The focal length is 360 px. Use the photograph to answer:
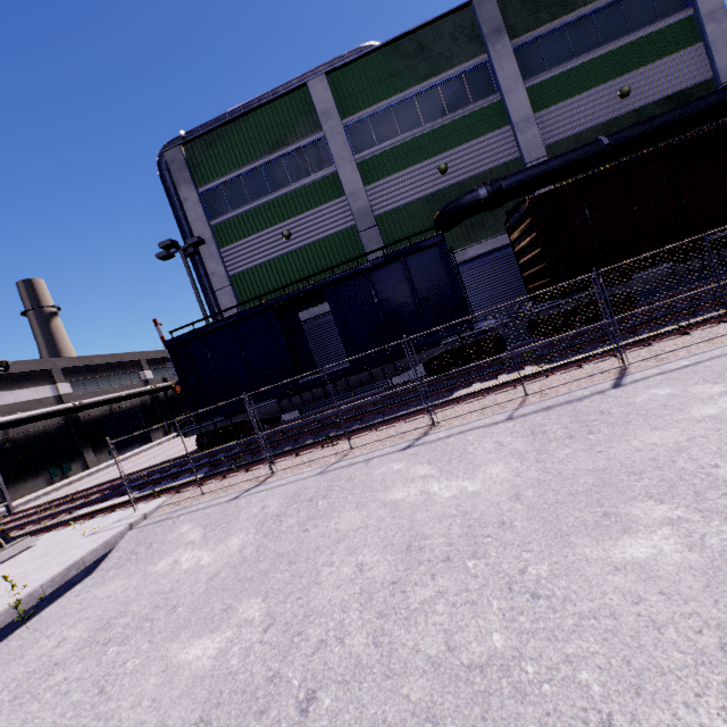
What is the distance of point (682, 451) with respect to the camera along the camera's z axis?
457 cm

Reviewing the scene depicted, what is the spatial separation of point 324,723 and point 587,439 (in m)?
5.17

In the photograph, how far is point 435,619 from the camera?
131 inches

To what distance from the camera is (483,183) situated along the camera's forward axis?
50.6 ft

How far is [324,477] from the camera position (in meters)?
7.59

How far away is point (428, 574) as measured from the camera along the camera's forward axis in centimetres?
397

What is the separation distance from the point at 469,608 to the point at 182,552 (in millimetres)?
5658

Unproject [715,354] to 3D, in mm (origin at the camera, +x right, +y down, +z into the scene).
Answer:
(6438, -156, 6656)

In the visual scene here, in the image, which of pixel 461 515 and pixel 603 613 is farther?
pixel 461 515

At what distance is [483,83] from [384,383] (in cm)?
1452

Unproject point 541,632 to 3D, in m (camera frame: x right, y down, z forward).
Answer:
(1.39, 2.11, 2.85)

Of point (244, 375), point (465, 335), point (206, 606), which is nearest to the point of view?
point (206, 606)

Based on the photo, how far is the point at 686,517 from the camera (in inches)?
137

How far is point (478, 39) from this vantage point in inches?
639

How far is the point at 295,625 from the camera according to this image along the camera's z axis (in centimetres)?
391

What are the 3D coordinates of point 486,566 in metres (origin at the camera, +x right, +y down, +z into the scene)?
(1.28, 2.11, 3.78)

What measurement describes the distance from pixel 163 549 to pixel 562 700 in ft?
24.7

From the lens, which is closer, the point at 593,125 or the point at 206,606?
the point at 206,606

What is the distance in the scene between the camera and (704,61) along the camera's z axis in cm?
1514

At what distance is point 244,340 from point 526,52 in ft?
57.8

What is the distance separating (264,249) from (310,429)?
35.4 feet

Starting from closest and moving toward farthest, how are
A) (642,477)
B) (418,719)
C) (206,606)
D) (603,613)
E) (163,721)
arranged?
(418,719)
(603,613)
(163,721)
(642,477)
(206,606)

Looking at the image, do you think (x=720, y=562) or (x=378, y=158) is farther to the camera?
(x=378, y=158)
